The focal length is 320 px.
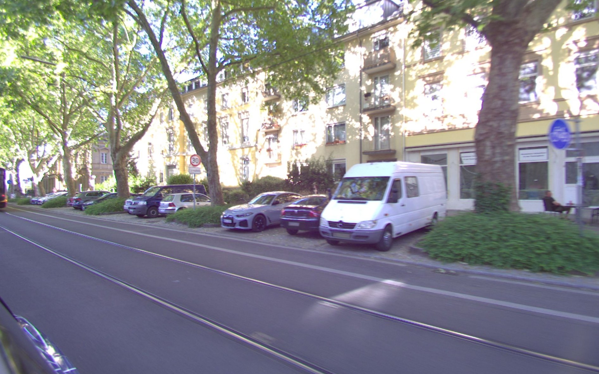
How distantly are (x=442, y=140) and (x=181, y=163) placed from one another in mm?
28949

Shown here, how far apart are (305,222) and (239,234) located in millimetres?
3120

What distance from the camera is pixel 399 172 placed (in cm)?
922

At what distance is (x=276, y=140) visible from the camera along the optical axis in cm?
2796

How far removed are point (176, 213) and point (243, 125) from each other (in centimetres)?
1771

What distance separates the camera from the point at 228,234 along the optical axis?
12.1 m

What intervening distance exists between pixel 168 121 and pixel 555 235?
39.6 m

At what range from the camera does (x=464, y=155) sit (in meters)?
18.6

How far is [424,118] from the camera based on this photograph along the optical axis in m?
20.0

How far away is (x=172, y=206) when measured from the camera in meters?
16.9

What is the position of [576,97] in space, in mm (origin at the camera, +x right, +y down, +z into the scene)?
(13363, -4216, 15471)

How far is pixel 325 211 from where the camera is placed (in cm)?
913

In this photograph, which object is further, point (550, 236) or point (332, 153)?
point (332, 153)

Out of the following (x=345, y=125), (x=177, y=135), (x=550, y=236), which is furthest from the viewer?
(x=177, y=135)

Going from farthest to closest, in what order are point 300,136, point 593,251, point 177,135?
point 177,135 → point 300,136 → point 593,251

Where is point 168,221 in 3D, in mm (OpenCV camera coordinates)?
(-6375, 1652, 15241)

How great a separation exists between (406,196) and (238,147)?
23992mm

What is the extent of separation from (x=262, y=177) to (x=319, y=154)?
5.00 metres

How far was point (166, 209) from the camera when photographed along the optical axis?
16989mm

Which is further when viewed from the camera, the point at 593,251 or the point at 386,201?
the point at 386,201

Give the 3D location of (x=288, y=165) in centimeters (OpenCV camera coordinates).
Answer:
(-76, -148, 2228)

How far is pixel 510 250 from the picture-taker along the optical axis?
6.60 m

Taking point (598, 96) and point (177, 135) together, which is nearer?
point (598, 96)
